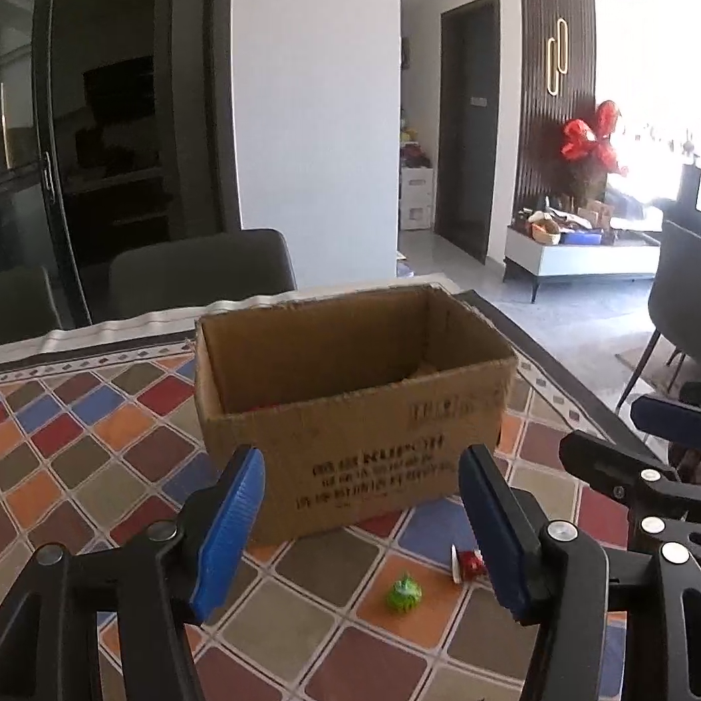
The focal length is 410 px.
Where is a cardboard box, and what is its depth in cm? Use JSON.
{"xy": [360, 395], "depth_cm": 25.3}
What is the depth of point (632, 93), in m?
2.09
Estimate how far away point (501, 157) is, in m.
2.43
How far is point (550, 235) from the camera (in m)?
2.13
